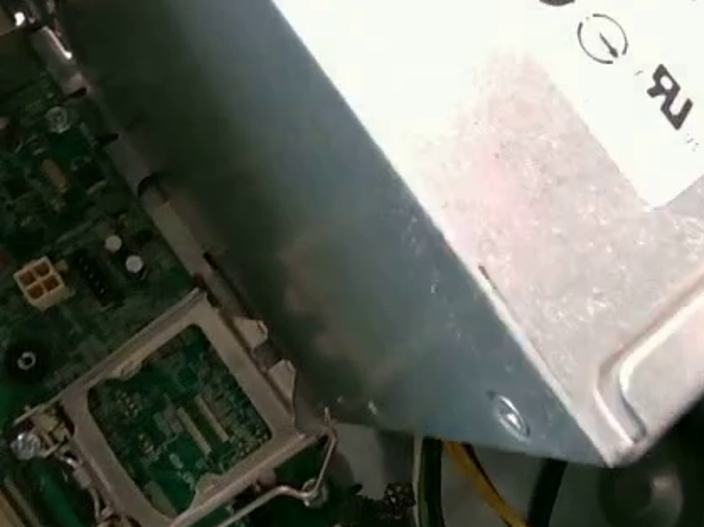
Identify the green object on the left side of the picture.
It is a computer motherboard.
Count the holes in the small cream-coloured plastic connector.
Four holes.
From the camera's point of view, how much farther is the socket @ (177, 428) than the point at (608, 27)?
11.7 centimeters
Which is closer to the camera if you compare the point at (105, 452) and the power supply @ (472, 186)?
the power supply @ (472, 186)
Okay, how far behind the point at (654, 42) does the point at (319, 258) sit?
3.2 centimeters
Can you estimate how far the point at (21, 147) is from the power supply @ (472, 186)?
17.1 centimeters
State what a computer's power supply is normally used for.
It converts mains electricity into the lower voltages that a computer's parts need.
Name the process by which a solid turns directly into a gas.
Sublimation.
